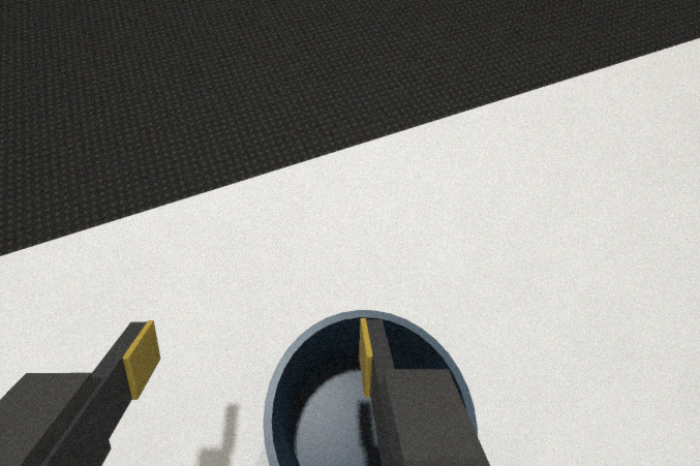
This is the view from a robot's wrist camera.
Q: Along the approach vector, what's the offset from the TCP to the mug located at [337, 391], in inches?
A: 3 in
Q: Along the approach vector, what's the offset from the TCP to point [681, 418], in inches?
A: 3 in
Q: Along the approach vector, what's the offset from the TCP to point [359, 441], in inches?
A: 2 in
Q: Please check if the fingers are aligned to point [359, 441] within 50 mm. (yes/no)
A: no
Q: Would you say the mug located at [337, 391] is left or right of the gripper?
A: right
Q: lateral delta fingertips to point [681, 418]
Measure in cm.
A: 22 cm right
